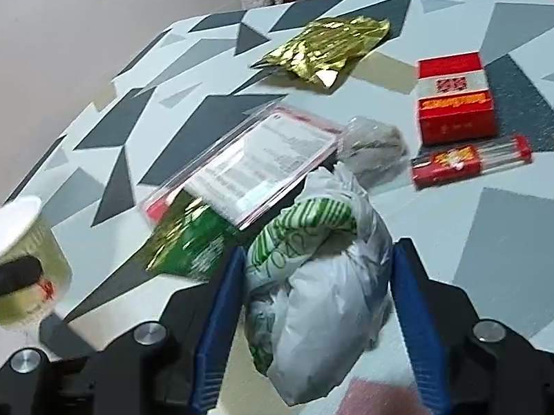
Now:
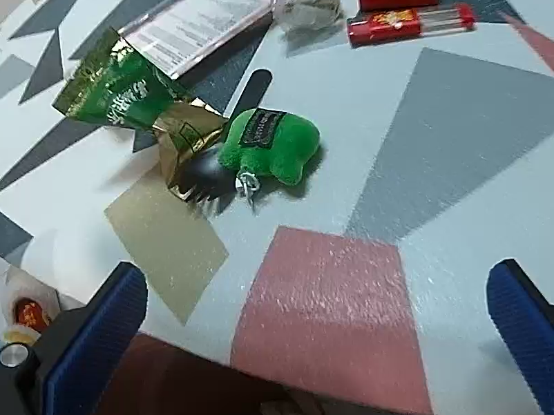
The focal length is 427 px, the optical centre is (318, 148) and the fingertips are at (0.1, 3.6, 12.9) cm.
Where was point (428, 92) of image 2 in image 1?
[490, 238]
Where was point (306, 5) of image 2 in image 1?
[370, 148]
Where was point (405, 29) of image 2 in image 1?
[466, 169]
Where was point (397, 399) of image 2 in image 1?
out of view
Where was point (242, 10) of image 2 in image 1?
[308, 148]
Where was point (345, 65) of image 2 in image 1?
[410, 210]
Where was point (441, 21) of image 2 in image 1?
[500, 156]
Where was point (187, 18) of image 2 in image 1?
[255, 154]
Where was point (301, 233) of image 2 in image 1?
[373, 384]
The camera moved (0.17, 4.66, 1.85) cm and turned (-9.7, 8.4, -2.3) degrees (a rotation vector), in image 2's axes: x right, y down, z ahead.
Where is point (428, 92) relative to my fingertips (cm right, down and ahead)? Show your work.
Same point in image 1: (490, 238)
Lens distortion: too large to triangulate
Depth by eye ≈ 23.1 cm
Right of the camera ≈ 6.2 cm
Down from the camera ≈ -3.1 cm
Offset = (right, down, depth) − fingertips = (6.2, -3.1, 23.1) − (0.1, 3.6, 12.9) = (6.1, -6.7, 10.2) cm
Would closing now pinch that exact spot? no
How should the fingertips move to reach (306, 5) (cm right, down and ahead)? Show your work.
Same point in image 1: (370, 148)
Lens distortion: too large to triangulate
Depth by eye ≈ 27.2 cm
Right of the camera ≈ -0.8 cm
Down from the camera ≈ -9.5 cm
Offset = (right, down, depth) − fingertips = (-0.8, -9.5, 27.2) − (0.1, 3.6, 12.9) = (-0.9, -13.1, 14.3) cm
Would closing now pinch that exact spot? no
